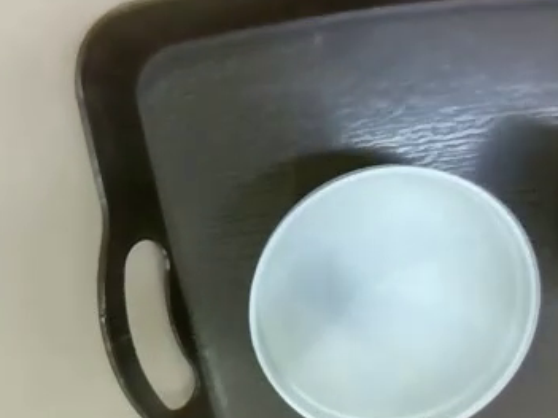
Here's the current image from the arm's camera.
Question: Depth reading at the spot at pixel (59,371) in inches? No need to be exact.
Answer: Roughly 11 in.

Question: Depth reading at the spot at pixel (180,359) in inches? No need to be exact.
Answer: Roughly 11 in.

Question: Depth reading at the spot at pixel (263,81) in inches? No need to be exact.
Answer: Roughly 10 in.

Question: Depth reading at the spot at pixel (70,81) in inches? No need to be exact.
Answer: Roughly 10 in.

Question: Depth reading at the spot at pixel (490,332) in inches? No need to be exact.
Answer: Roughly 10 in.

